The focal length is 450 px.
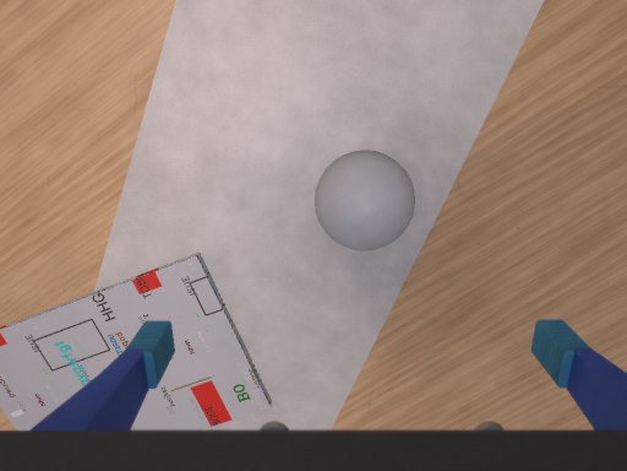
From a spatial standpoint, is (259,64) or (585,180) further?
(585,180)

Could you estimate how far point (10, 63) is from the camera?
311 millimetres

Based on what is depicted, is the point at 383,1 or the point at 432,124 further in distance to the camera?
the point at 432,124

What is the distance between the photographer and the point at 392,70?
310 mm

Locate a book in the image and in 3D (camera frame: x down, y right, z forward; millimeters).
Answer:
(104, 328), at (73, -165, 358)

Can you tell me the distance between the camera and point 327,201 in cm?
28.1

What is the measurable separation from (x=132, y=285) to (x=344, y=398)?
0.650ft

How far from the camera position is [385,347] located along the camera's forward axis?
1.229 feet

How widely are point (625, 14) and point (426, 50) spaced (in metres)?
0.133

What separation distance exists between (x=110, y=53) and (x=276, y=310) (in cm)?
22.1

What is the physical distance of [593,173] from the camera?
33.2 cm

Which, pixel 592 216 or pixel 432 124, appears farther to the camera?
pixel 592 216

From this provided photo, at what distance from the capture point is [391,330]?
37.0 centimetres

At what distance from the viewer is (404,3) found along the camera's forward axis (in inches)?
11.73

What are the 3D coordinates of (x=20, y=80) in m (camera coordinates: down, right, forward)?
(-0.108, -0.204, 0.314)

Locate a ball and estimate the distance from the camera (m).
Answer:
[364, 200], 0.270 m

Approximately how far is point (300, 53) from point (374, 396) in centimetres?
28.1

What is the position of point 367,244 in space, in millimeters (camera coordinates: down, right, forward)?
(6, 34, 286)

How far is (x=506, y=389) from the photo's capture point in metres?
0.386
